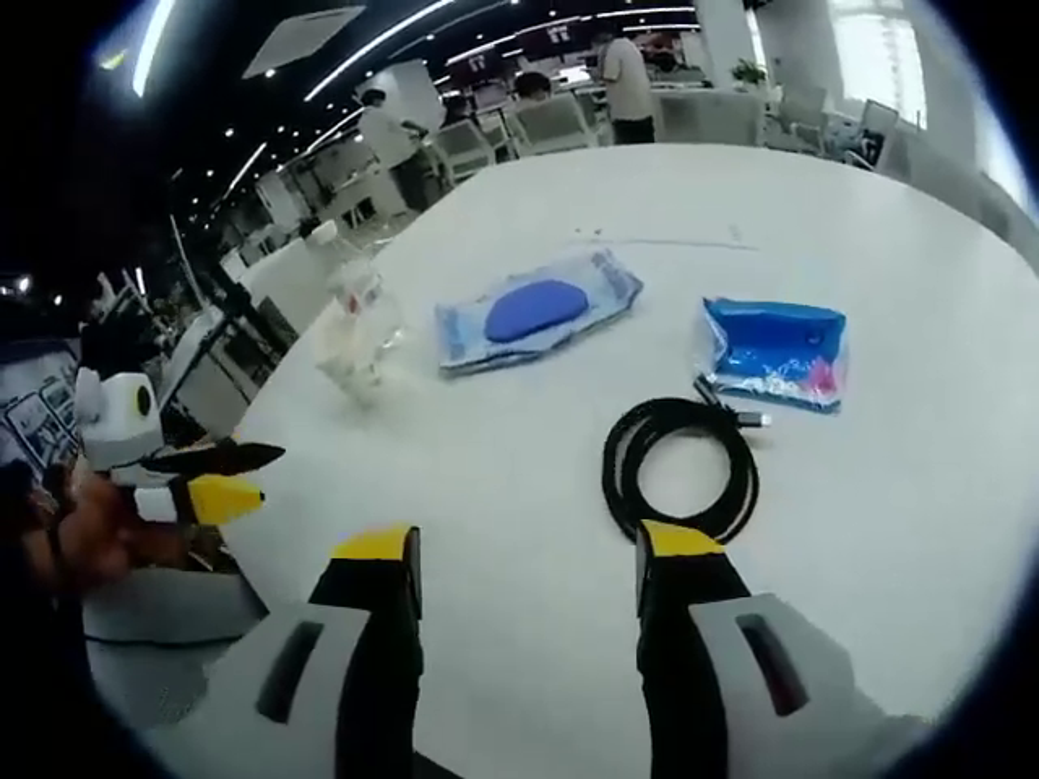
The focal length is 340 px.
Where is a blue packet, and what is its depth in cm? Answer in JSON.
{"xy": [781, 352], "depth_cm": 22.2}
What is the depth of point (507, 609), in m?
0.186
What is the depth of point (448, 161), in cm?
245.0
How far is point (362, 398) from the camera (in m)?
0.346
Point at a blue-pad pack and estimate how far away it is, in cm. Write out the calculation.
Pixel: (543, 307)
Edge pixels: (441, 351), (632, 274)
Size in pixels = √((632 - 441)² + (351 - 274)²) = 206 px
Real size ≈ 21.0 cm
Distance from the camera = focal length · real size / size in pixels = 340 · 21.0 / 206 = 34.7 cm
